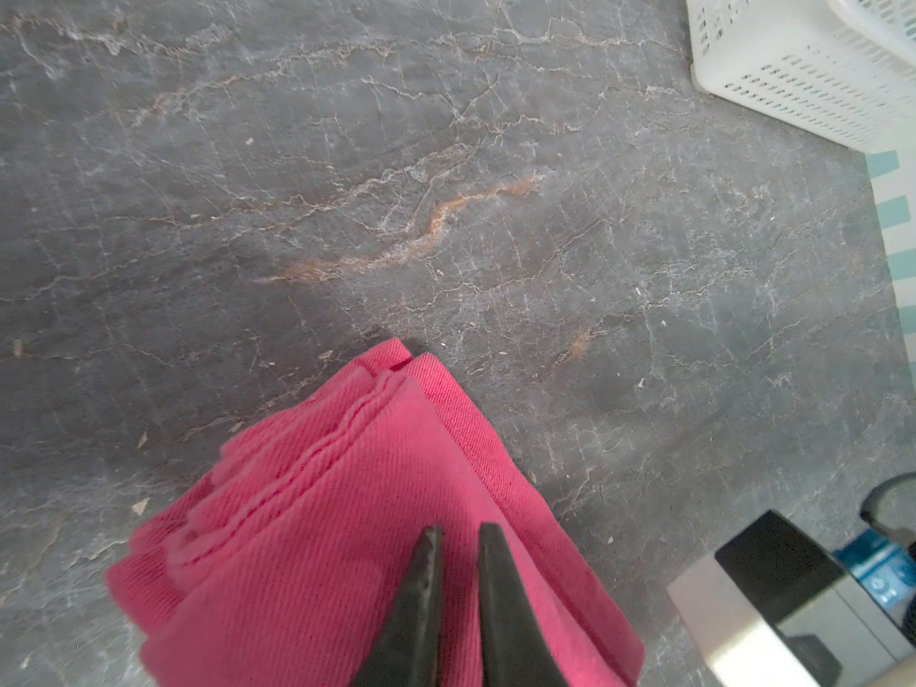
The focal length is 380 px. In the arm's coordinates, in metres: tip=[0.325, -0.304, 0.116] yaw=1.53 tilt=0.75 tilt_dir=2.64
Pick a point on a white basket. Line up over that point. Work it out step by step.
White basket: pixel (883, 75)
Going straight down, the gripper lands at: (453, 544)
Offset right in the picture ≈ 0.334 m
Offset up in the picture ≈ 0.253 m
Picture right, in the arm's axes = (cos(yaw), sin(yaw)) = (cos(1.53), sin(1.53)) = (0.041, 0.999)
Picture up, in the arm's axes = (-sin(yaw), cos(yaw)) = (-0.999, 0.041)
Move = offset right × picture right + offset up × picture up = 0.334 × (0.041, 0.999) + 0.253 × (-0.999, 0.041) = (-0.239, 0.344) m
New position = tip + move = (0.325, -0.304) + (-0.239, 0.344) = (0.086, 0.040) m
Distance to move = √((-0.239)² + 0.344²) = 0.419 m
Lined up already (within 0.02 m)? 0.419 ≥ 0.02, so no
